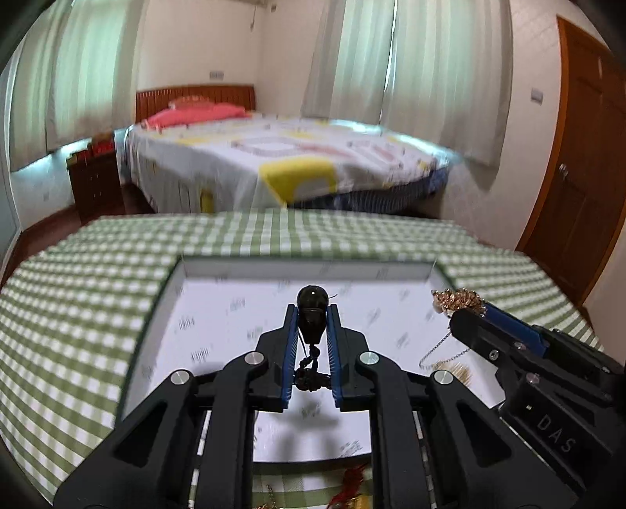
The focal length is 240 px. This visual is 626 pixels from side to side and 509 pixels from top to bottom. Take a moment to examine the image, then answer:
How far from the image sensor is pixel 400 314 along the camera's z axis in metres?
0.26

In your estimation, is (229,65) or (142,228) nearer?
(142,228)

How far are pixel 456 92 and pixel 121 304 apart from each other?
178.3cm

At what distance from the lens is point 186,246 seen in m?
0.33

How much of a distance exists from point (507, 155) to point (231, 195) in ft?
5.31

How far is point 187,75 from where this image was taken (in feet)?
5.47

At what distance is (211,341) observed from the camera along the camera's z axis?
205mm

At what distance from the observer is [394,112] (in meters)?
1.43

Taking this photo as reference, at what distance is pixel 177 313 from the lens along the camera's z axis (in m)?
0.22

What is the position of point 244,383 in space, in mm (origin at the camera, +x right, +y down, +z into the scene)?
(-22, 42, 67)

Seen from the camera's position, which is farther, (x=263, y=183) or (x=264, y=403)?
(x=263, y=183)

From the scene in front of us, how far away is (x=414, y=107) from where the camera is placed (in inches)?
51.28

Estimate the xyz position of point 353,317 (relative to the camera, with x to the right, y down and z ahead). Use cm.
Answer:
(4.4, 6.9, 25.2)

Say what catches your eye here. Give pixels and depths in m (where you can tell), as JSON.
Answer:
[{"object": "bed", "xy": [282, 165], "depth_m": 0.491}, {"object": "table", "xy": [78, 298]}, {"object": "box", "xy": [157, 313], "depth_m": 0.191}]

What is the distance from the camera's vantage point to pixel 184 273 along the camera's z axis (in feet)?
0.86

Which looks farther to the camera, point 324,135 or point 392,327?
point 324,135

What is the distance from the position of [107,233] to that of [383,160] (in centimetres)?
94.5

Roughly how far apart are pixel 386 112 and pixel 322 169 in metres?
1.36
